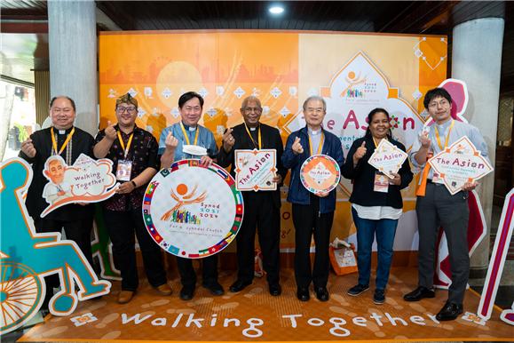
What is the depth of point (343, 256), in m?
3.584
